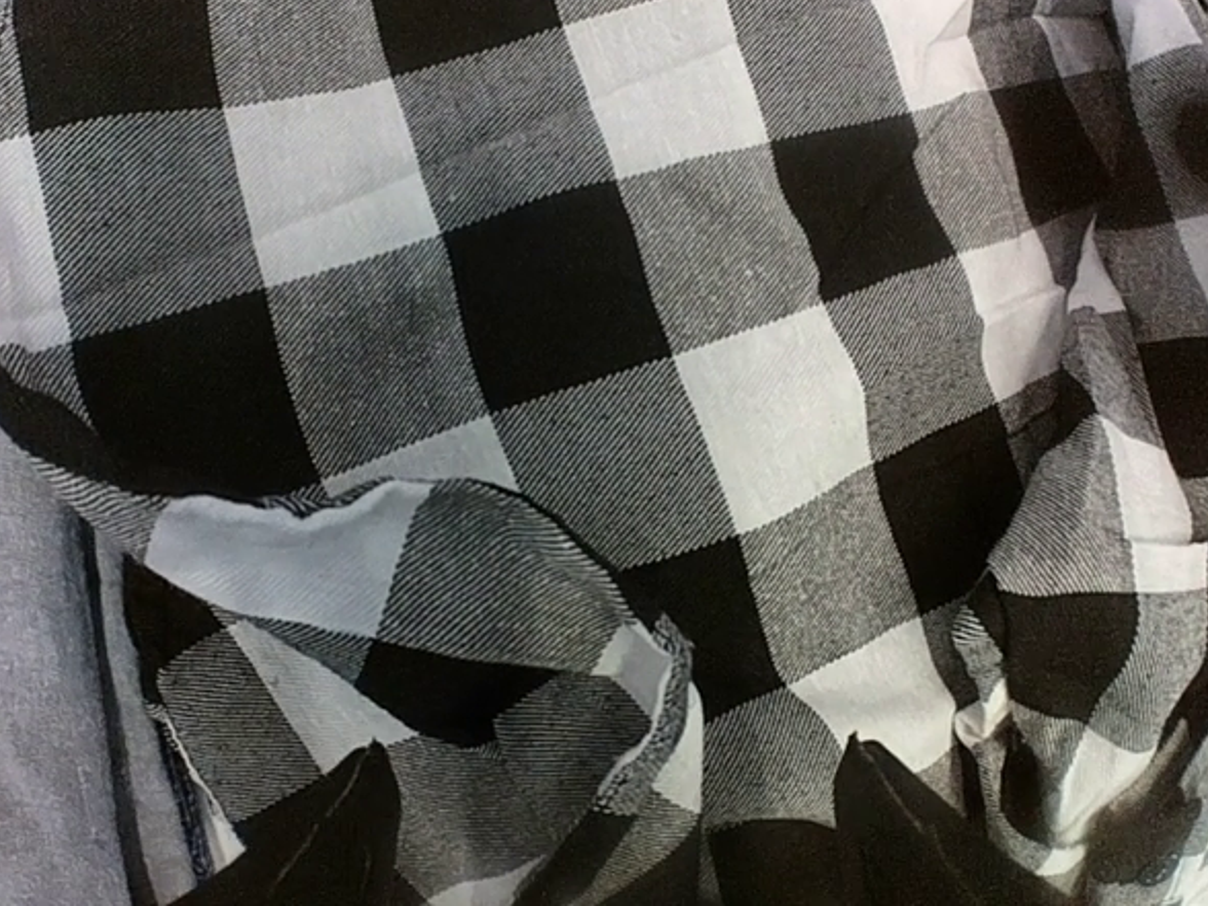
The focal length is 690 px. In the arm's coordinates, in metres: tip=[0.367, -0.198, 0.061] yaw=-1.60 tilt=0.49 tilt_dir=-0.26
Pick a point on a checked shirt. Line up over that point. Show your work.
Checked shirt: pixel (619, 331)
Where the gripper would land: (609, 756)
Error right in the image ≈ 0.008 m
Error up in the image ≈ 0.074 m
Image right, in the arm's axes = (cos(yaw), sin(yaw)) = (cos(-1.60), sin(-1.60)) = (-0.029, -1.000)
Image up, in the arm's axes = (-sin(yaw), cos(yaw)) = (1.000, -0.029)
Move = error right · image right + error up · image up = 0.008 · (-0.029, -1.000) + 0.074 · (1.000, -0.029) = (0.074, -0.010) m
Target = tip + move = (0.367, -0.198) + (0.074, -0.010) = (0.441, -0.208) m
Distance to move = √(0.074² + (-0.010)²) = 0.075 m
Lined up before the move (within 0.02 m)? 0.075 ≥ 0.02, so no
